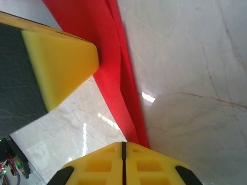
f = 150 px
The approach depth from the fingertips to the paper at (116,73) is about 0.013 m.
